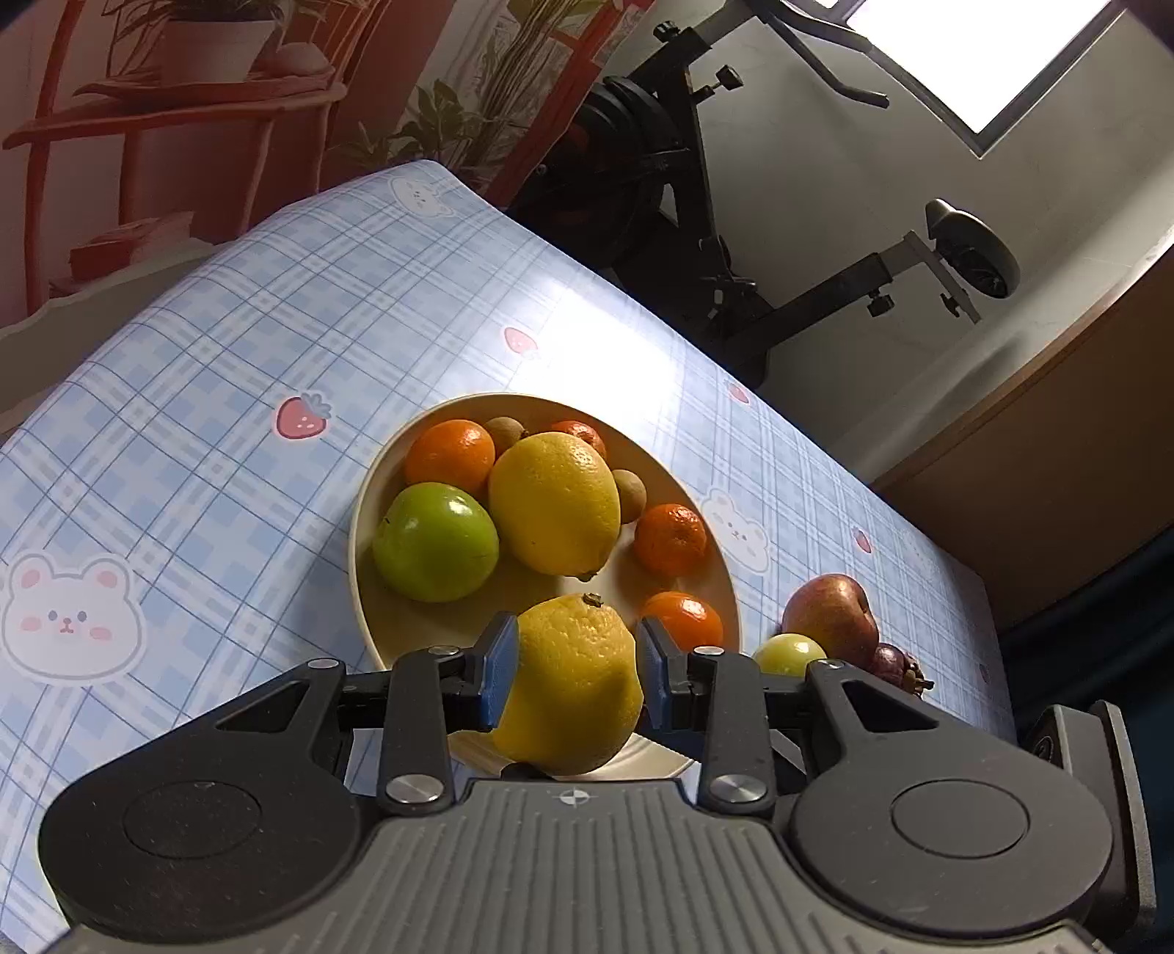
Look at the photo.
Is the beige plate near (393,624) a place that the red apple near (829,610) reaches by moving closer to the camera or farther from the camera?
Closer

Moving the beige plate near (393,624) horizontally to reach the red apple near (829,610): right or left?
Right

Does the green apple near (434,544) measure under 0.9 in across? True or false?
False

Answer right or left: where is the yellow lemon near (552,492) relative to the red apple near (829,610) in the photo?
Left

